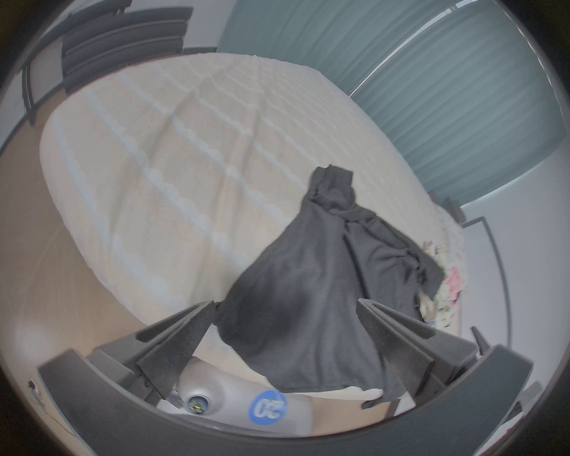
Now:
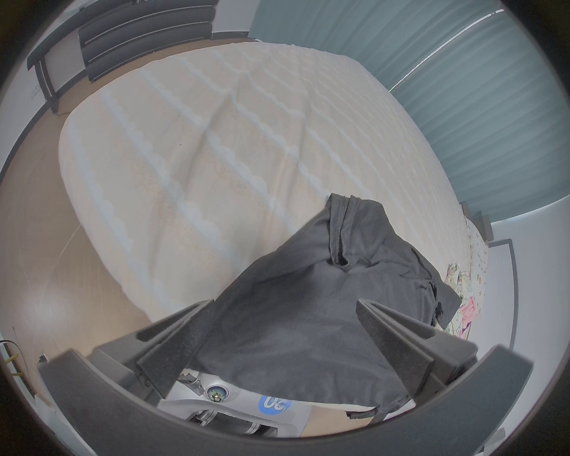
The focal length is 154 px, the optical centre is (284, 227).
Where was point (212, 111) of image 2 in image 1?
[177, 103]
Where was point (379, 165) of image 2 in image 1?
[334, 148]
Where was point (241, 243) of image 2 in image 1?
[198, 201]
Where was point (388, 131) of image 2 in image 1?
[344, 125]
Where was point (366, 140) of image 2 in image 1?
[320, 129]
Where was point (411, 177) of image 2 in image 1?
[369, 162]
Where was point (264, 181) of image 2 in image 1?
[221, 153]
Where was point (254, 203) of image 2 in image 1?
[212, 169]
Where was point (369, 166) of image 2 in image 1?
[324, 148]
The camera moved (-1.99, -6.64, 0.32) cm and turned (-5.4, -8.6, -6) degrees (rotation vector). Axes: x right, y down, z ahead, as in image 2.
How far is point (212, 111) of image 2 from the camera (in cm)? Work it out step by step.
In image 1: (177, 103)
Lens distortion: too large to triangulate
Estimated depth ≈ 16.9 cm
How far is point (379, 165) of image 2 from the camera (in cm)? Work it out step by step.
In image 1: (334, 148)
Lens distortion: too large to triangulate
Estimated depth ≈ 29.6 cm
